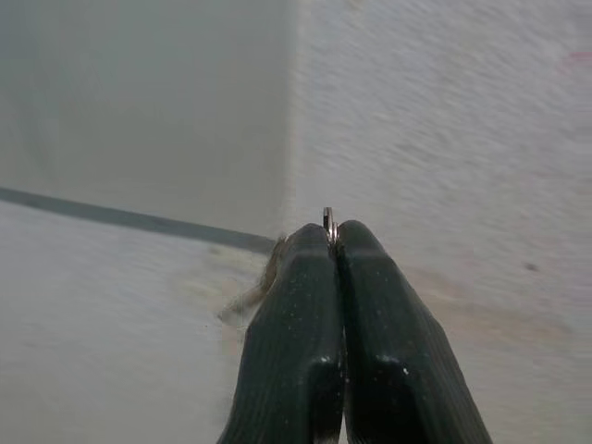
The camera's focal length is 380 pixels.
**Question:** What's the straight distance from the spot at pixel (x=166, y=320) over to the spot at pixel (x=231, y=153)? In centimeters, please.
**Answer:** 10.4 centimeters

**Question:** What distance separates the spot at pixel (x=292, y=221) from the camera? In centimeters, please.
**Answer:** 14.8 centimeters

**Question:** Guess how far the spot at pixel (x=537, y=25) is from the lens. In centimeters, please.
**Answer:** 10.2 centimeters

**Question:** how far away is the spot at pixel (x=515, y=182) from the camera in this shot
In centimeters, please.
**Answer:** 12.0 centimeters

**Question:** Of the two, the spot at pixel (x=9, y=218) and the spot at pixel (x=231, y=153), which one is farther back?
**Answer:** The spot at pixel (x=9, y=218)

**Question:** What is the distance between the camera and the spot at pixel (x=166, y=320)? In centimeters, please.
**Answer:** 19.5 centimeters

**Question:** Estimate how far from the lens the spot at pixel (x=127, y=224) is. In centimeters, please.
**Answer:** 17.4 centimeters

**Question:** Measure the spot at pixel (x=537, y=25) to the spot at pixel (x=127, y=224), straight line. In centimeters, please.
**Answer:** 17.1 centimeters

